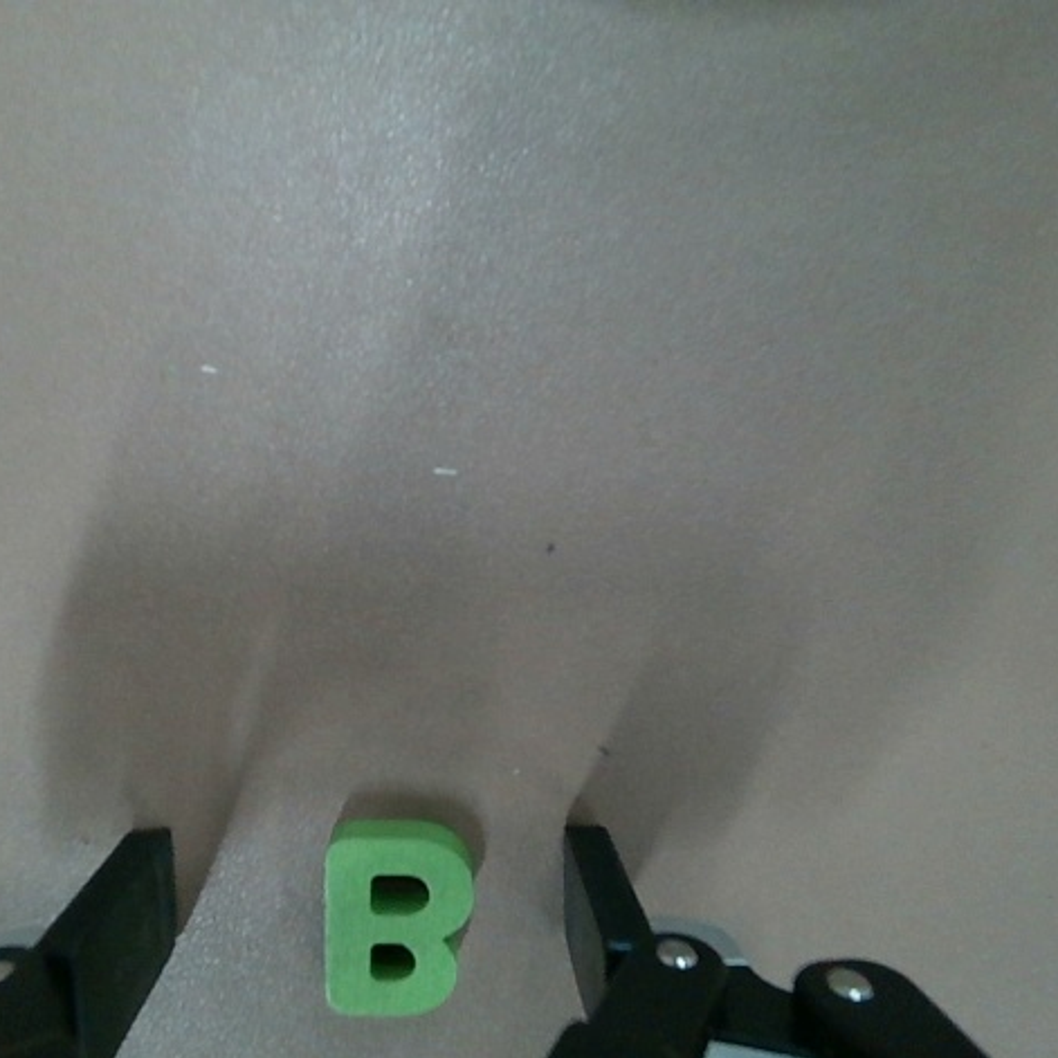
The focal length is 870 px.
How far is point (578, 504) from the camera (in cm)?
14.5
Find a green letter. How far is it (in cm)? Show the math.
Pixel: (398, 874)
Edges: (399, 821), (399, 1014)
Span in the image = 1014 - 821 = 193 px
True span ≈ 3.4 cm
Depth = focal length * true span / span in the image = 870 * 3.4 / 193 = 15.3 cm
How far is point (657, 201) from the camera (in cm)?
14.0
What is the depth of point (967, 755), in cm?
15.0
